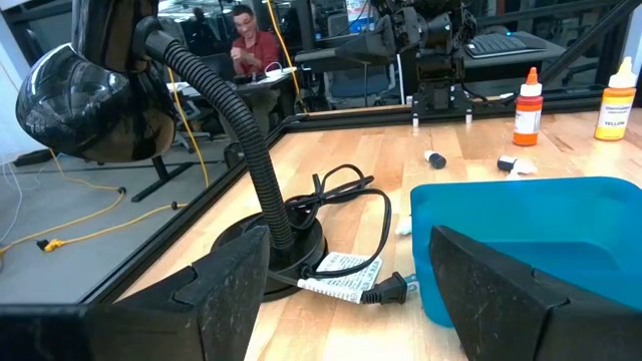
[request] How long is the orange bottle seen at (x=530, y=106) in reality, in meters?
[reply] 0.121 metres
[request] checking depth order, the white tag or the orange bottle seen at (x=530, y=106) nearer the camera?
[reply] the white tag
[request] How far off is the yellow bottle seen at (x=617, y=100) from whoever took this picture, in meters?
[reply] 0.473 metres
